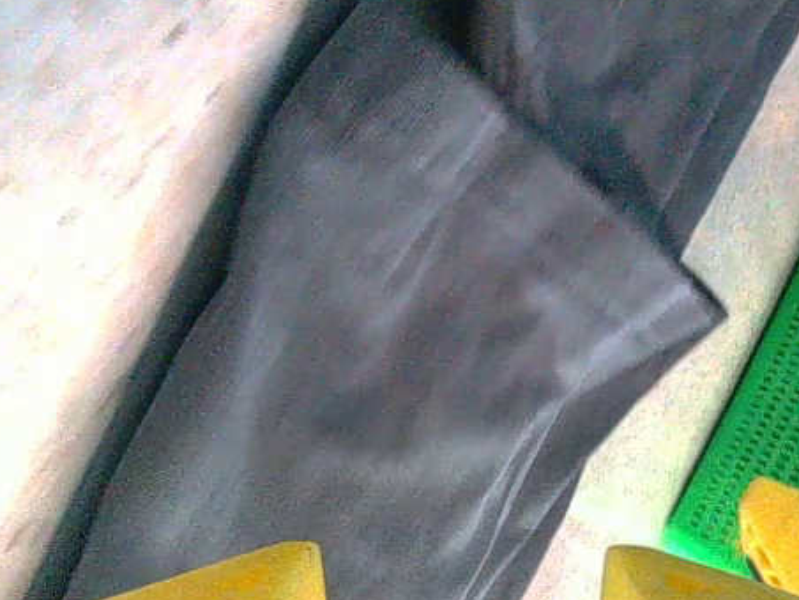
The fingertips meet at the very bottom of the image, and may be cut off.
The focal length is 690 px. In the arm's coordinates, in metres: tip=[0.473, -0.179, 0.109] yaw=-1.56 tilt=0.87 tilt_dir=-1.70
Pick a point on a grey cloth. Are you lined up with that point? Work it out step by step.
Grey cloth: at (439, 317)
Spot straight below the gripper: (127, 330)
Error right in the picture ≈ 0.068 m
Error up in the picture ≈ -0.019 m
Picture right, in the arm's axes = (cos(yaw), sin(yaw)) = (cos(-1.56), sin(-1.56)) = (0.011, -1.000)
Picture up, in the arm's axes = (-sin(yaw), cos(yaw)) = (1.000, 0.011)
Move = error right × picture right + error up × picture up = 0.068 × (0.011, -1.000) + (-0.019) × (1.000, 0.011) = (-0.018, -0.068) m
Goal = tip + move = (0.473, -0.179) + (-0.018, -0.068) = (0.455, -0.247) m
Distance to move = √((-0.018)² + (-0.068)²) = 0.070 m
Lined up (within 0.02 m)? 0.070 ≥ 0.02, so no
